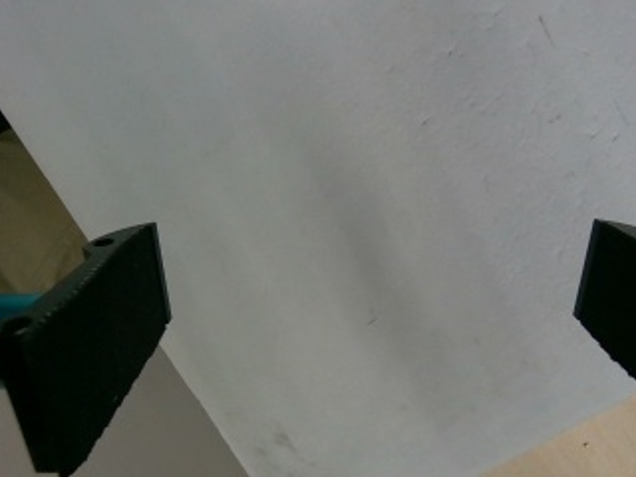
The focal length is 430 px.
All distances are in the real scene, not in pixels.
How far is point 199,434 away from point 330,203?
0.88 meters

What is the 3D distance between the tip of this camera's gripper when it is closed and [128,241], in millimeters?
56

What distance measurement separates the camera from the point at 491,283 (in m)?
0.21

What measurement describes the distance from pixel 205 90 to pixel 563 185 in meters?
0.17

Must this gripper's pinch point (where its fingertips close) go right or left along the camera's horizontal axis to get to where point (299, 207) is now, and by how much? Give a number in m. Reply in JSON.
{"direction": "left", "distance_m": 0.020}

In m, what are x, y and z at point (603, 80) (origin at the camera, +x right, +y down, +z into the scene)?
(0.132, -0.073, 0.195)

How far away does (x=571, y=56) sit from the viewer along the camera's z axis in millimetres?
195

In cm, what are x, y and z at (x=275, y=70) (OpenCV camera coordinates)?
(-2.0, -7.8, 20.1)

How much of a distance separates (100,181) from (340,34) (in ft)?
0.44

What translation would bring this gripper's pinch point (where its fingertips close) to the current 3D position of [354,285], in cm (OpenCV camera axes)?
(0.7, 1.7, 10.0)

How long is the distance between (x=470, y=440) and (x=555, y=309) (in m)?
0.08

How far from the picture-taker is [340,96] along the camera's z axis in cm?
20.1

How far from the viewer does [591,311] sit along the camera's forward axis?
0.318 ft

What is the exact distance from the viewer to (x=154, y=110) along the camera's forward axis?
0.675ft

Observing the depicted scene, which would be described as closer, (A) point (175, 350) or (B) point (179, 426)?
(A) point (175, 350)

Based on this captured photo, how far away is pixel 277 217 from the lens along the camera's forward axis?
21.0 centimetres

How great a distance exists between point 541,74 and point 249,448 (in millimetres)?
234

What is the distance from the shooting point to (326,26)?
19.7 centimetres

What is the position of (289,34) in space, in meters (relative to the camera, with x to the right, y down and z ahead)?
(-0.013, -0.094, 0.199)

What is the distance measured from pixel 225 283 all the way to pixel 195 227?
3.1cm

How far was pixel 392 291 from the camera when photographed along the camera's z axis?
21.2 centimetres

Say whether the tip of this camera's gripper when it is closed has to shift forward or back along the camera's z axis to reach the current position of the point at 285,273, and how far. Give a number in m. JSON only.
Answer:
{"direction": "forward", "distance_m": 0.101}

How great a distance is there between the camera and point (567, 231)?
20.5 centimetres

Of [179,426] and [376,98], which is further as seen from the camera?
[179,426]
